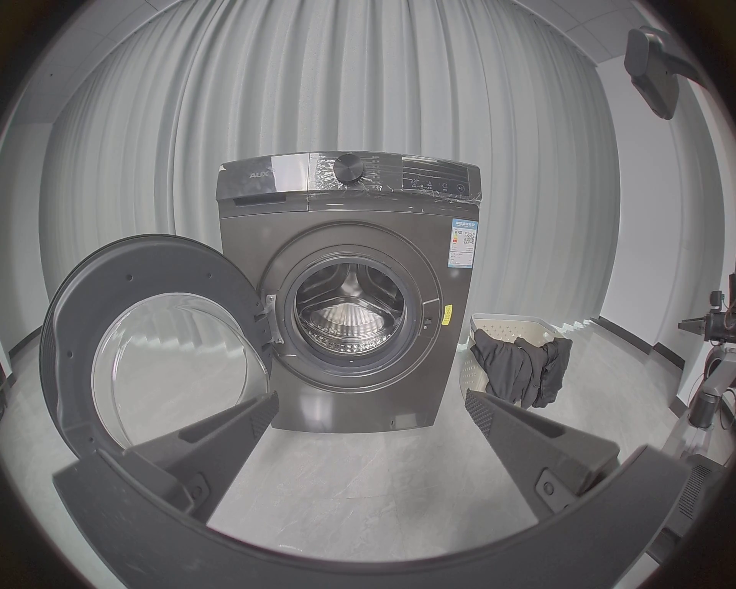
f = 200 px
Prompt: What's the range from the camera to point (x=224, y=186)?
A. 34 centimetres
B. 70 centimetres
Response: A

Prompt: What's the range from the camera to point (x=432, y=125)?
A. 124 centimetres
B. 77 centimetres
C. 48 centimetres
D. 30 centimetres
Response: B

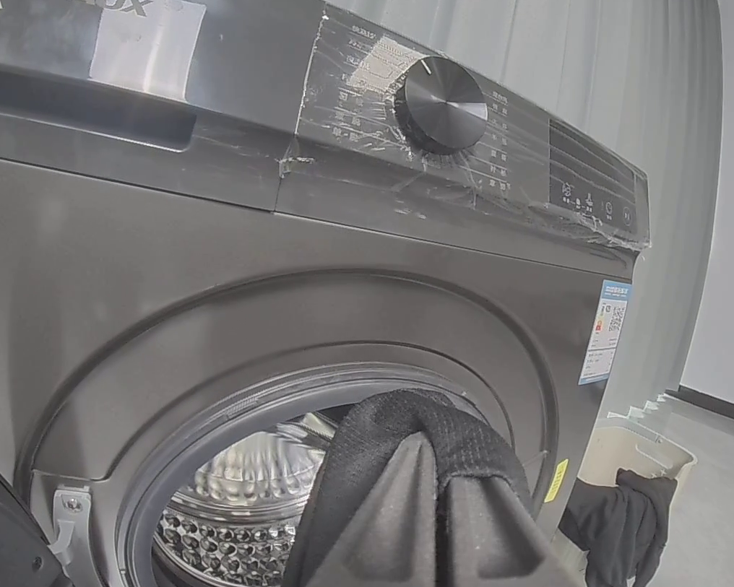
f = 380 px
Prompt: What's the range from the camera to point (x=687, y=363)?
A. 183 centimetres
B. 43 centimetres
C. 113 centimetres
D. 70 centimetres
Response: A

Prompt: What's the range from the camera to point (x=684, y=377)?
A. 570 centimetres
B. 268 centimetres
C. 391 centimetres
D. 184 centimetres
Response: D

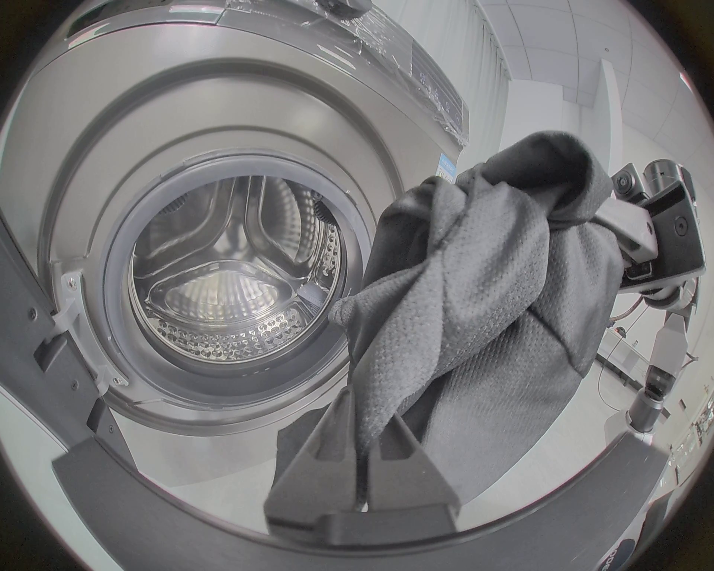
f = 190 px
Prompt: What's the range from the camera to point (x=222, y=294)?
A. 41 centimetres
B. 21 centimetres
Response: A

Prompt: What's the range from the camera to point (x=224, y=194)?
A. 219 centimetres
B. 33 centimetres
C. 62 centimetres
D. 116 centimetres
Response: B

